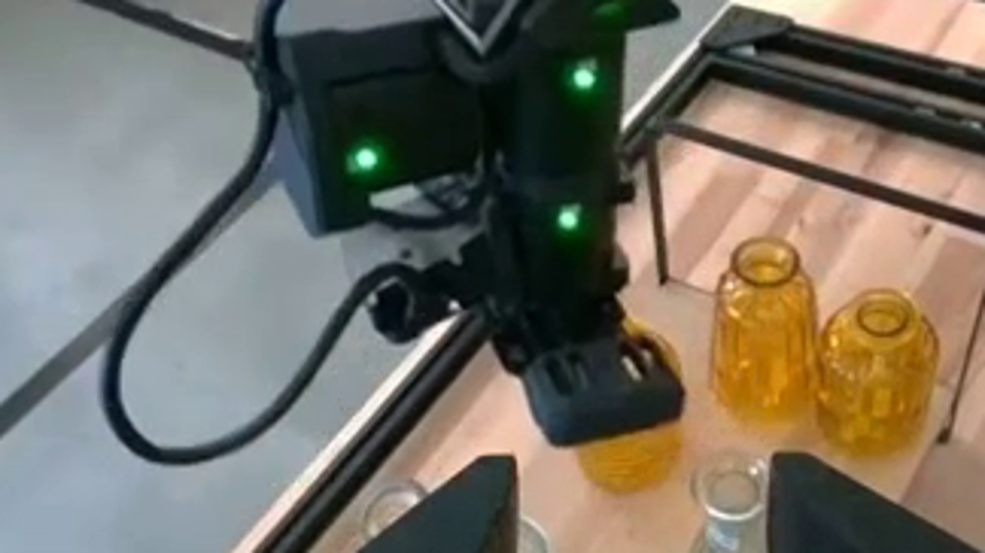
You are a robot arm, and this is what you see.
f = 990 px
Q1. From the middle of the image, which direction, right or left, should a sideways sweep go so that it reaches the border having never met the yellow vase at pixel (880, 338)?
A1. left

Q2. Should an alarm that triggers when the yellow vase at pixel (880, 338) is left of the gripper in the camera view stay silent?
A2. yes

